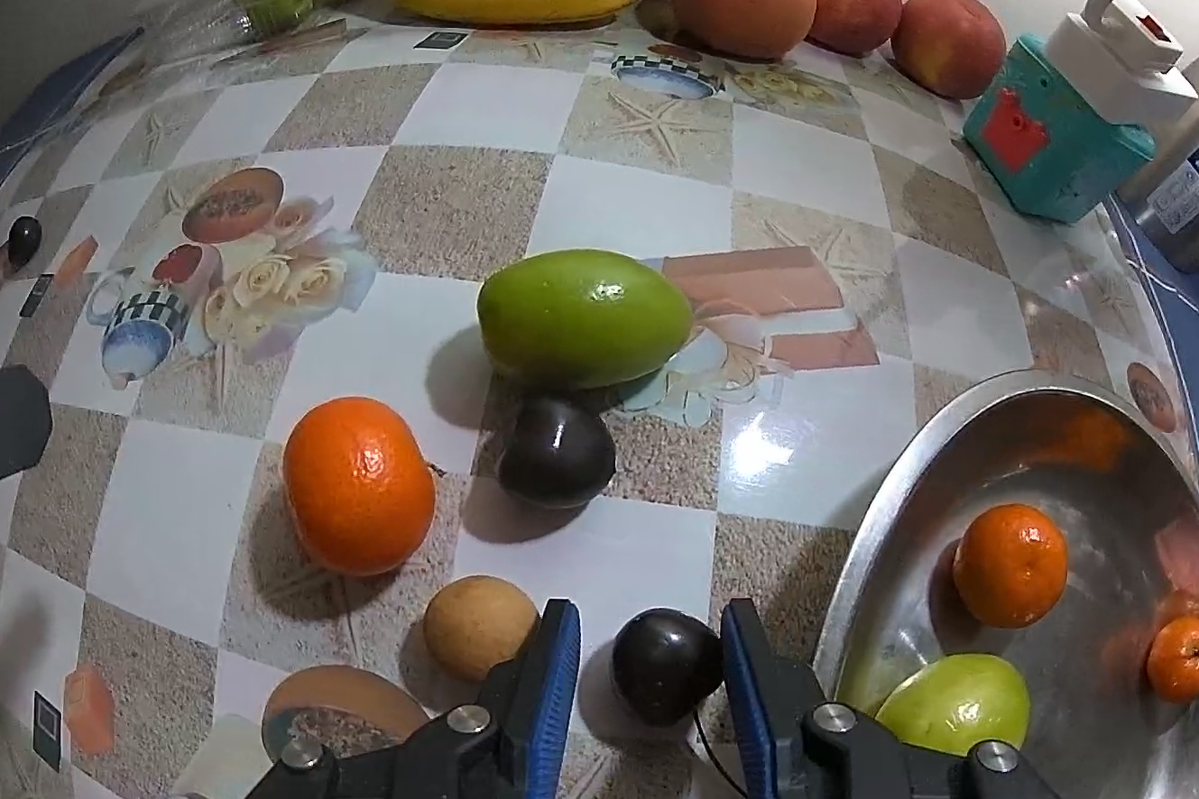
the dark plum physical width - 2.5 cm
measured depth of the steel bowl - 12.3 cm
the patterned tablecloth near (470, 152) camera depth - 17.4 cm
